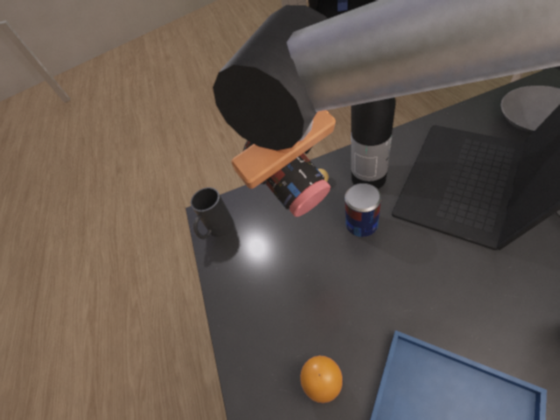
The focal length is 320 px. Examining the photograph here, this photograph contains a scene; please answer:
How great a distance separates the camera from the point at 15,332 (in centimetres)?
145.9

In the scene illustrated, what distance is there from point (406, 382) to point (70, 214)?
193.4 centimetres

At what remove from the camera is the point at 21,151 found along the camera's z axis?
2.31 meters

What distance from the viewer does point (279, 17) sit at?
304 mm

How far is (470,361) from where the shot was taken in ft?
1.78

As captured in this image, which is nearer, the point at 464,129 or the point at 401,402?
the point at 401,402

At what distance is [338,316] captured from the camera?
2.119 feet

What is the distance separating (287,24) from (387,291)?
1.768 feet

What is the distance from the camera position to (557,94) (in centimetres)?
83.7

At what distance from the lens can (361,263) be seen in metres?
0.70

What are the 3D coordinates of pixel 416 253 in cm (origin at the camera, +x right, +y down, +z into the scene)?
(29.4, 9.3, 69.3)

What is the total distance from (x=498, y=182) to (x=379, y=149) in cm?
30.1

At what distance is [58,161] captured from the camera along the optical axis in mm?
2162

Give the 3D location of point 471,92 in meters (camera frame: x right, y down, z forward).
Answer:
(1.086, -0.669, 1.823)

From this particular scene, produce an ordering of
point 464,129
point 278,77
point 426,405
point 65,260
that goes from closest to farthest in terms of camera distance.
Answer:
1. point 278,77
2. point 426,405
3. point 464,129
4. point 65,260

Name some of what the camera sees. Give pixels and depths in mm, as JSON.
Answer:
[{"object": "bowl", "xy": [529, 106], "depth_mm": 866}, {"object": "mug", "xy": [212, 216], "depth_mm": 742}, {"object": "laptop", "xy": [484, 184], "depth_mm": 746}, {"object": "bottle", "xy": [371, 141], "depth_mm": 676}]

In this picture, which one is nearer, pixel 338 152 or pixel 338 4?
pixel 338 152

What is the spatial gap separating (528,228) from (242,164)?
52.3cm
